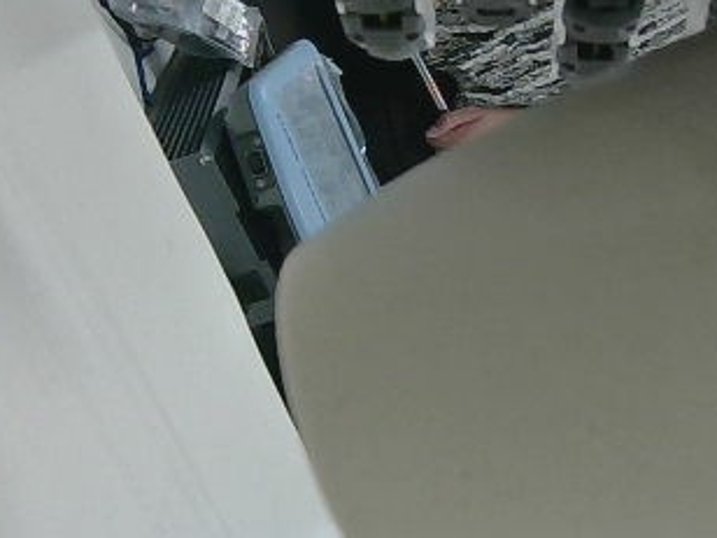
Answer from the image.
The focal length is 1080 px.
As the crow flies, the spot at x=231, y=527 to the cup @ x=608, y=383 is 359 mm.
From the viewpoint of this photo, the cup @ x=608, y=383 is 107 mm away.
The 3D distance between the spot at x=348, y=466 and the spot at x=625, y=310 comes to 39 mm.
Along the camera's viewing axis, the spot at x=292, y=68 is 717 mm out.
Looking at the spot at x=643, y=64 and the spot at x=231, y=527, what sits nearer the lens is the spot at x=643, y=64.
